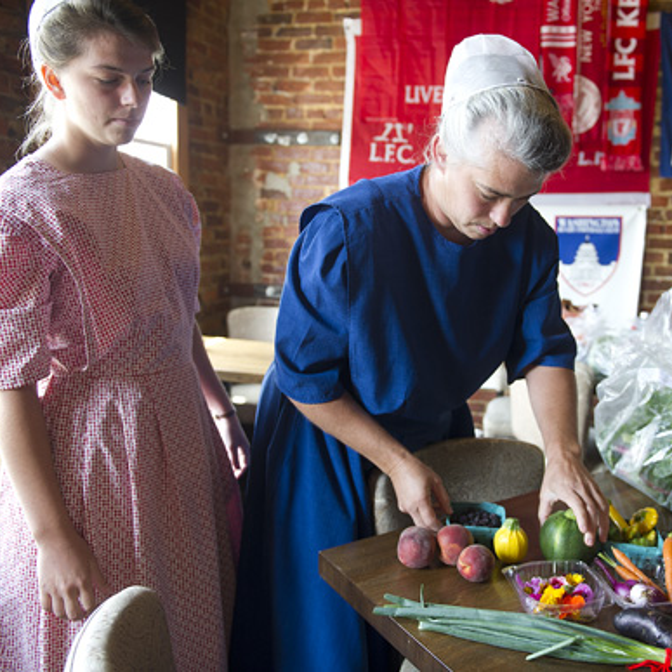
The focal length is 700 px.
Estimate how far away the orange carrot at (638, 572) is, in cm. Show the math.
Edge pixels: (611, 546), (659, 590)
True size: about 10.6 cm
Size in pixels = sqrt((659 - 611)^2 + (590 - 546)^2) = 65 px
Distance = focal length * true size / size in pixels = 700 * 10.6 / 65 = 114.2 cm
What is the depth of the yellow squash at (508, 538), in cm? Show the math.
Edge pixels: (509, 517), (509, 565)
True size: about 8.2 cm
Size in pixels = 565 - 517 = 48 px
Distance = focal length * true size / size in pixels = 700 * 8.2 / 48 = 119.6 cm
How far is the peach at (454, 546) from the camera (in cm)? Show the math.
Edge pixels: (454, 524), (454, 566)
True size: about 7.1 cm
Size in pixels = 566 - 524 = 42 px
Distance = focal length * true size / size in pixels = 700 * 7.1 / 42 = 118.3 cm
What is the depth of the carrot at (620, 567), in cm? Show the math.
Edge pixels: (600, 552), (636, 581)
True size: about 7.5 cm
Size in pixels = sqrt((636 - 600)^2 + (581 - 552)^2) = 46 px
Distance = focal length * true size / size in pixels = 700 * 7.5 / 46 = 114.1 cm
